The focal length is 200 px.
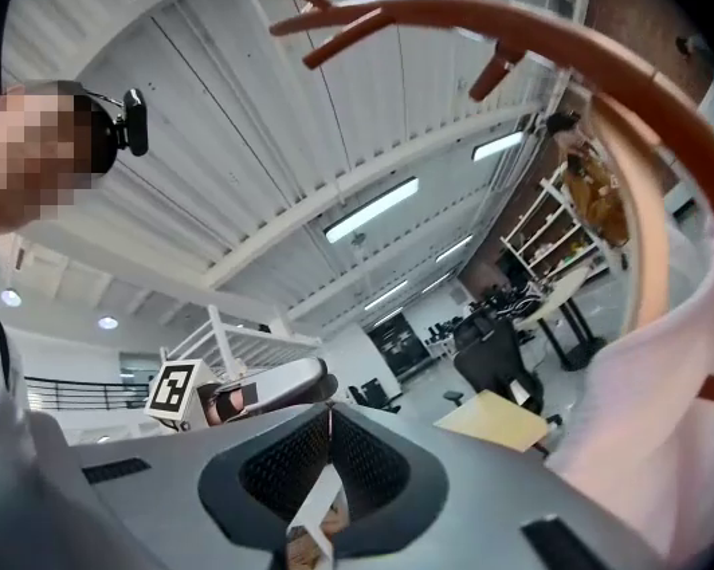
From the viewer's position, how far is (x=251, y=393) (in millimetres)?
153

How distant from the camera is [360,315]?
212.55 inches

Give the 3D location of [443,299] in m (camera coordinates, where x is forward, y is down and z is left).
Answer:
(5.894, 0.413, -2.572)

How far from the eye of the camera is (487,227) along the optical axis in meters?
5.329

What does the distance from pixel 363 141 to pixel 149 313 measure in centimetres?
696.7

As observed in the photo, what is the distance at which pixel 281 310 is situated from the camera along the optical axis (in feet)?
11.324

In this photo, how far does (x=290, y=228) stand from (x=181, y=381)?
1991 millimetres

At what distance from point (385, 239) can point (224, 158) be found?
285.7 cm

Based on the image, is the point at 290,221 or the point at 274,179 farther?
the point at 290,221

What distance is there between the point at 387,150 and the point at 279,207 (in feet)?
4.370

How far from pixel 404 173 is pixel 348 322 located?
150.60 inches

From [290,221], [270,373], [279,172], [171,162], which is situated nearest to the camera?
[270,373]

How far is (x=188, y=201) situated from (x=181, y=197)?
0.223 ft

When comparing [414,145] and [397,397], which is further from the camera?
[397,397]

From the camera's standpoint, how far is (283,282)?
294.7 cm

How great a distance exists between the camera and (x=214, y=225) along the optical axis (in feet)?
5.284

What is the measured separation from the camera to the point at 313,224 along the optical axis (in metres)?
2.378

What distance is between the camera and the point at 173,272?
4.813ft

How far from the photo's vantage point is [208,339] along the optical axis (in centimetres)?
112.1

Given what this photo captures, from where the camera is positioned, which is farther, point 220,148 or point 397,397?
point 397,397

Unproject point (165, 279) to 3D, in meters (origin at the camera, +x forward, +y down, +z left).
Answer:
(1.380, -0.082, 1.718)

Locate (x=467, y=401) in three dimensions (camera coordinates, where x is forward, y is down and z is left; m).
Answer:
(1.074, 0.694, -0.696)

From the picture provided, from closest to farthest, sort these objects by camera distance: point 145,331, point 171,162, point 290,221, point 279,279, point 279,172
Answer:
1. point 171,162
2. point 279,172
3. point 290,221
4. point 279,279
5. point 145,331
